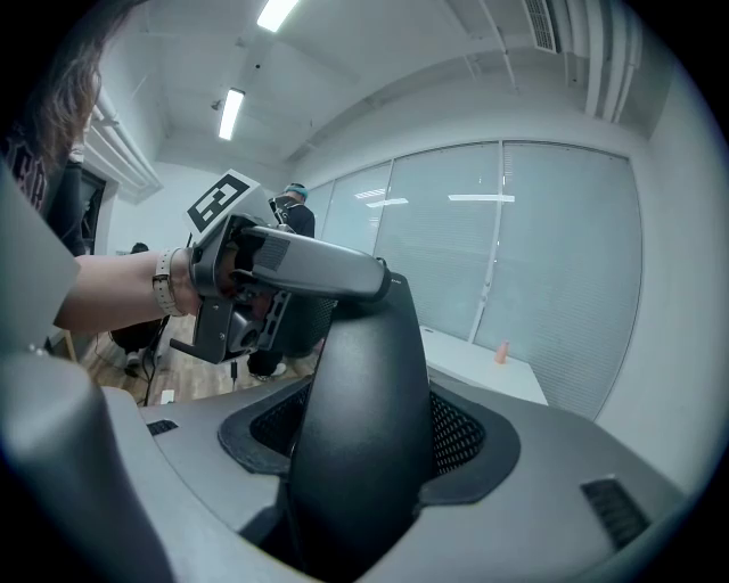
Tell me if the surface at 311,186 is beyond 170 cm from the camera.
yes

Is the surface at 473,174 nearer to the point the photo was taken from than the surface at 420,154?
yes

Any idea how far the surface at 473,174 is from the surface at 326,435, in cm? Digits only.
154.1

How far into the scene is the surface at 334,364, counting from the camera, in cm? Digits only.
8.9

Compare the depth of the surface at 450,375 and the surface at 326,435; which is closer to the camera?
surface at 326,435

How far back from the lens is the surface at 453,259, in cm? Digits only.
111.5

